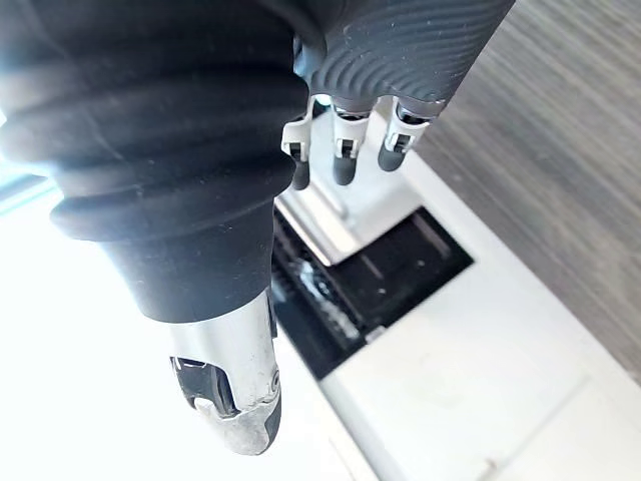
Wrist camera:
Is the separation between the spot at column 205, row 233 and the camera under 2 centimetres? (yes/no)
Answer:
No.
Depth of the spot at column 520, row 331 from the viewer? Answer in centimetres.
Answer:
Looks like 84.8 centimetres.
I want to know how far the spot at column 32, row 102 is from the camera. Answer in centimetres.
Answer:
It's 4.2 centimetres away.
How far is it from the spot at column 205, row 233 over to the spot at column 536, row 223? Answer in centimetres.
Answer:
Looks like 101.2 centimetres.
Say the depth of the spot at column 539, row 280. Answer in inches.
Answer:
It's roughly 36.0 inches from the lens.
